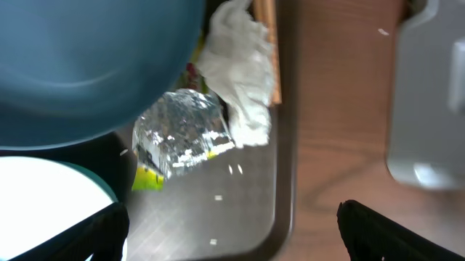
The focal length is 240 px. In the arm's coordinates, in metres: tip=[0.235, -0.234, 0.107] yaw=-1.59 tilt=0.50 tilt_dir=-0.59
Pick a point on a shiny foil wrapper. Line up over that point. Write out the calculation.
Shiny foil wrapper: pixel (182, 136)
Spot straight below the gripper: (195, 164)
Offset right in the image ≈ -0.012 m
Offset up in the image ≈ 0.026 m
Image right, in the arm's axes = (cos(yaw), sin(yaw)) = (cos(-1.59), sin(-1.59)) = (-0.019, -1.000)
Image up, in the arm's axes = (-sin(yaw), cos(yaw)) = (1.000, -0.019)
Move = offset right · image right + offset up · image up = -0.012 · (-0.019, -1.000) + 0.026 · (1.000, -0.019) = (0.026, 0.012) m
Goal = tip + move = (0.235, -0.234) + (0.026, 0.012) = (0.261, -0.222) m
Length of the move = √(0.026² + 0.012²) = 0.029 m
Lined up before moving (within 0.02 m)? 0.029 ≥ 0.02, so no
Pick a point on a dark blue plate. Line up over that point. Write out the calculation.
Dark blue plate: pixel (96, 54)
Spot straight below the gripper: (195, 164)
Offset right in the image ≈ -0.077 m
Offset up in the image ≈ 0.089 m
Image right, in the arm's axes = (cos(yaw), sin(yaw)) = (cos(-1.59), sin(-1.59)) = (-0.019, -1.000)
Image up, in the arm's axes = (-sin(yaw), cos(yaw)) = (1.000, -0.019)
Move = offset right · image right + offset up · image up = -0.077 · (-0.019, -1.000) + 0.089 · (1.000, -0.019) = (0.090, 0.075) m
Goal = tip + move = (0.235, -0.234) + (0.090, 0.075) = (0.325, -0.159) m
Length of the move = √(0.090² + 0.075²) = 0.117 m
Lined up before moving (within 0.02 m)? 0.117 ≥ 0.02, so no
